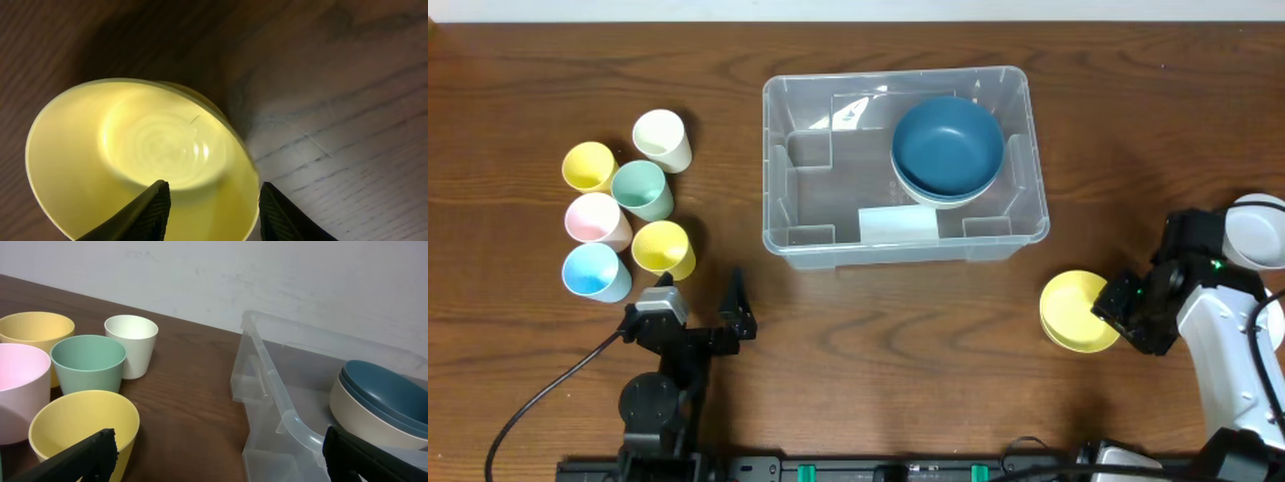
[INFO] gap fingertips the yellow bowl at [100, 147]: 0.09 metres.
